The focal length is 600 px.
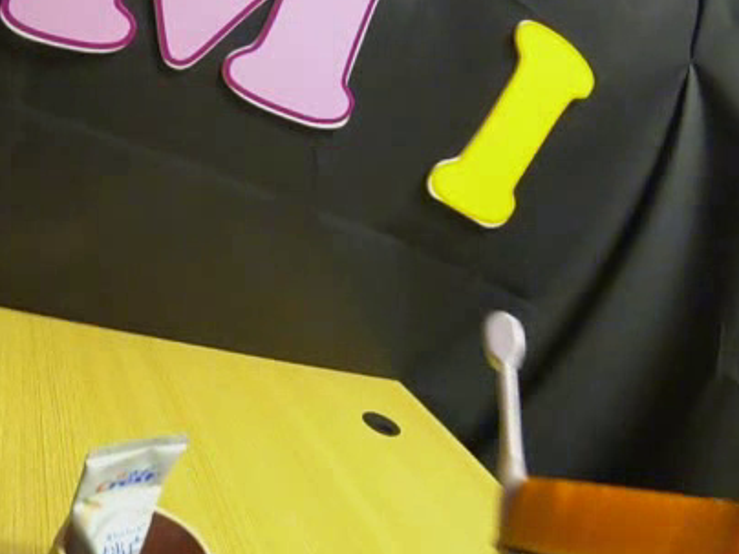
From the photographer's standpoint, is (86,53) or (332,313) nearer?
(86,53)

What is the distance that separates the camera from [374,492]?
54.5 cm

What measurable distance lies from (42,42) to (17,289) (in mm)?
290

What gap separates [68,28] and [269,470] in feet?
1.564

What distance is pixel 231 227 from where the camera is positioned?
0.603 meters

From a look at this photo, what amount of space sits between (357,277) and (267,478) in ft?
1.041

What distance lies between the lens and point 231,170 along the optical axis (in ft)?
1.869

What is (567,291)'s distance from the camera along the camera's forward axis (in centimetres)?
94.2

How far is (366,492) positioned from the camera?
0.537m

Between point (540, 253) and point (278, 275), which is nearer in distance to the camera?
point (278, 275)

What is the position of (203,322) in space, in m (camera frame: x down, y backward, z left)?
(0.059, -0.647, 0.188)

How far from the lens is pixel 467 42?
63.6 cm

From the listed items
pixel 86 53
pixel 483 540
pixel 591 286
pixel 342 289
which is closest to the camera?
pixel 86 53

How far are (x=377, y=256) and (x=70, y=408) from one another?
41.4cm

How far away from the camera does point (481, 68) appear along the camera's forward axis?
0.660 meters

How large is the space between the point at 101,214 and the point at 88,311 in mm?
129

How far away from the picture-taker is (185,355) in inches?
24.85

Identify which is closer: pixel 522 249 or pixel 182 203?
pixel 182 203

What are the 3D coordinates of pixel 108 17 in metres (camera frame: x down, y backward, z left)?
(-0.262, -0.428, 0.197)

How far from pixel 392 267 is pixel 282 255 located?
154mm

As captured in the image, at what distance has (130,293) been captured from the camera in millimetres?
585

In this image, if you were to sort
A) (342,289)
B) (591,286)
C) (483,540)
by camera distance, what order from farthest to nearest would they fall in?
(591,286)
(342,289)
(483,540)

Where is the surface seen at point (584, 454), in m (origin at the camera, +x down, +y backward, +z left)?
(0.329, -0.980, -0.422)
